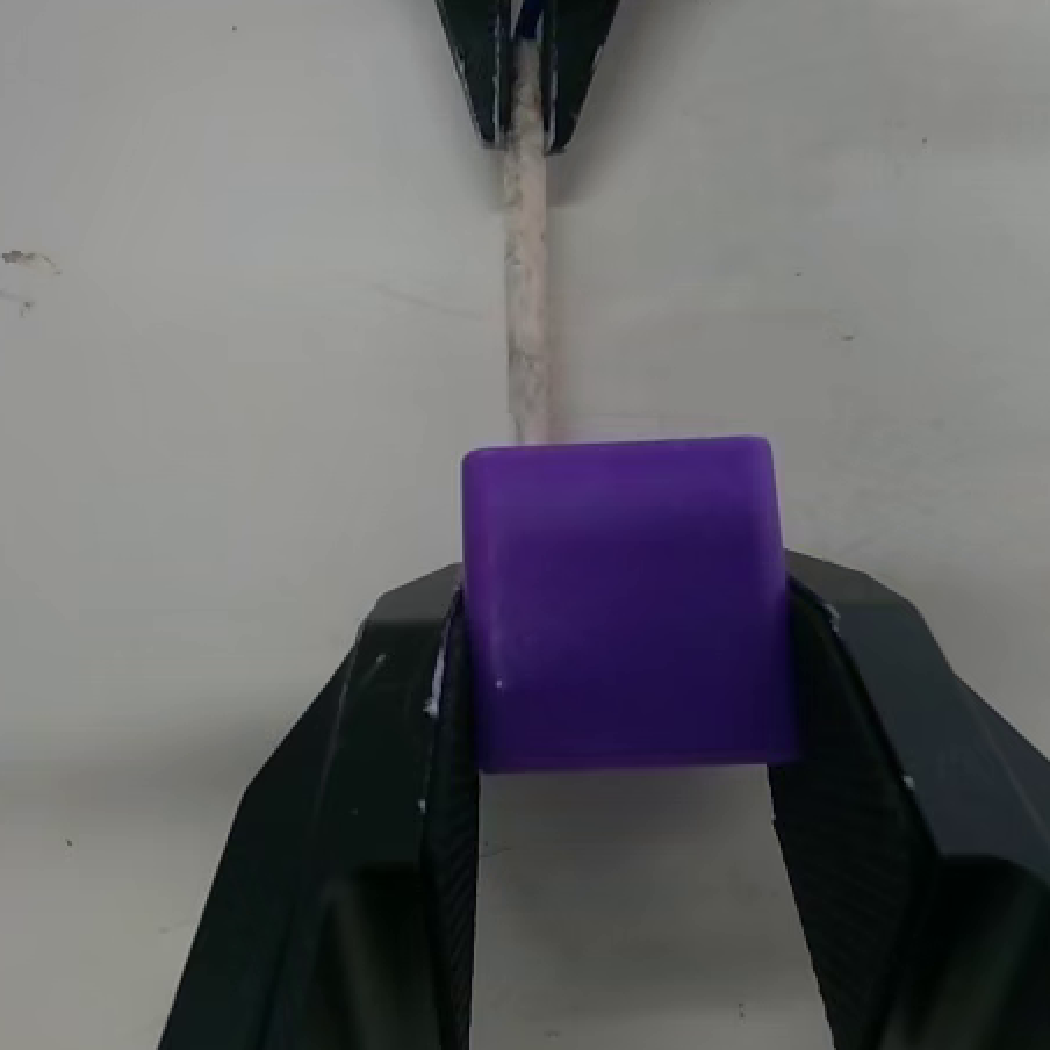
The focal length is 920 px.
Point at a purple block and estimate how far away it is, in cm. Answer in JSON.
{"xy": [623, 598], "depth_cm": 7.9}
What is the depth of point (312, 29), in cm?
12.1
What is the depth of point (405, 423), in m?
0.109
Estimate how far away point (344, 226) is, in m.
0.114
